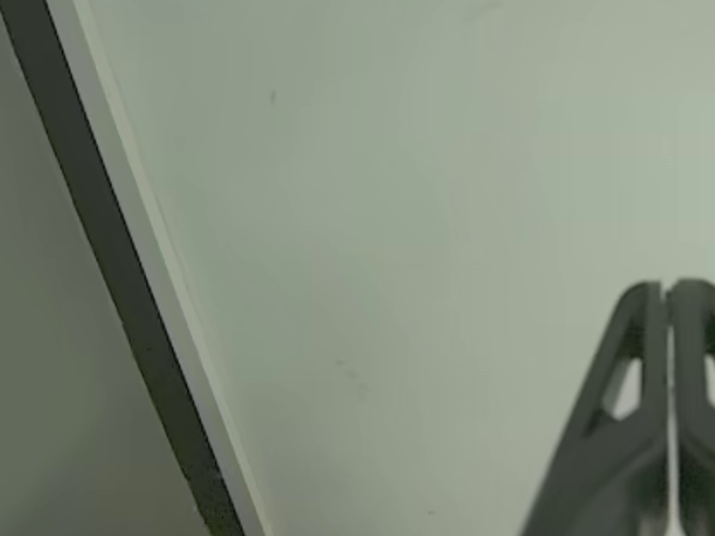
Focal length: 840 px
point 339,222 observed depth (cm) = 76.6
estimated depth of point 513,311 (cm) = 76.1
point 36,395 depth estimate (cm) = 80.5
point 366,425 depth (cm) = 89.0
